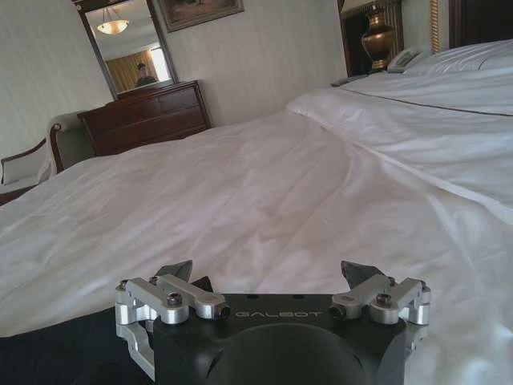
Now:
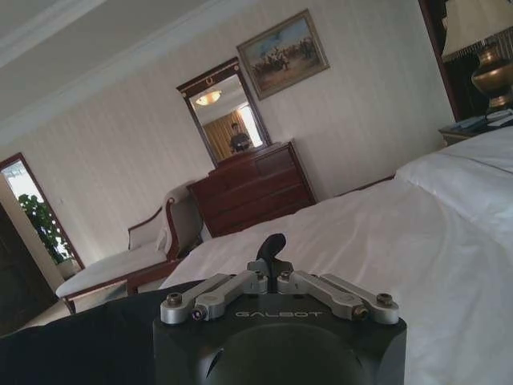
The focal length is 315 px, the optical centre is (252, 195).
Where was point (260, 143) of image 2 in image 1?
[167, 79]
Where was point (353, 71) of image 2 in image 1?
[266, 20]
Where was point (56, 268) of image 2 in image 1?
out of view
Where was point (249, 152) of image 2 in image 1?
[153, 88]
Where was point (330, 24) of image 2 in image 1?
out of view
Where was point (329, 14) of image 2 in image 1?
out of view
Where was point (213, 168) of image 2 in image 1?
[112, 99]
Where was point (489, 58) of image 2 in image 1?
[376, 22]
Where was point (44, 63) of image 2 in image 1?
out of view
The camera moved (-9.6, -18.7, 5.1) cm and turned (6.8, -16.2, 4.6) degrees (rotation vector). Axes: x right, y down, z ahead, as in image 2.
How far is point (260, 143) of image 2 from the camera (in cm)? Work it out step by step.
Same point in image 1: (167, 79)
Lens distortion: small
Corrected for the turn = (167, 79) rotated by (-6.8, 16.2, -4.6) degrees = (252, 127)
Parallax in y = 127 - 143 = -16 px
Pixels from centre = 127 - 195 = -68 px
Depth = (focal length * move down - pixels from centre * move ahead) / parallax = (315 * (-18.7) - (-68) * 5.1) / (-16) = (-5890.5 - (-346.8)) / (-16) = -5543.7 / (-16) = 346.5 cm
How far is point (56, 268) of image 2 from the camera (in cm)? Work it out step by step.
Same point in image 1: out of view, so can't triangulate
Depth by eye: about 474.8 cm
